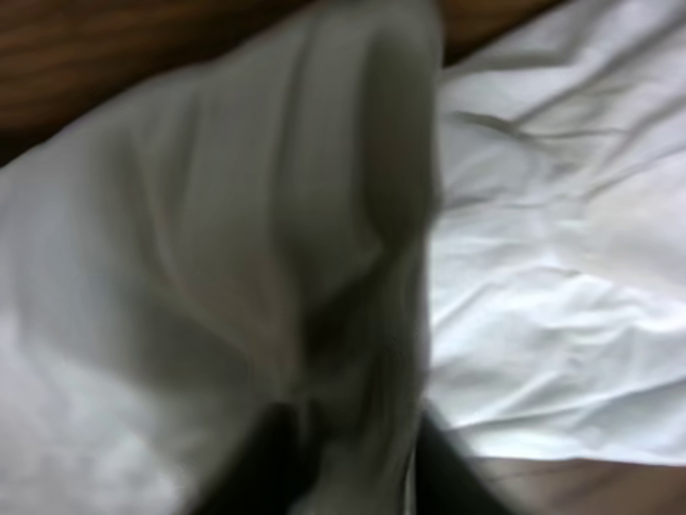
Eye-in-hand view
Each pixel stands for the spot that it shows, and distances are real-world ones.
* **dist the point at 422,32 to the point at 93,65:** 0.13 m
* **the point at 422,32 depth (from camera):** 0.18 m
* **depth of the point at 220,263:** 0.18 m
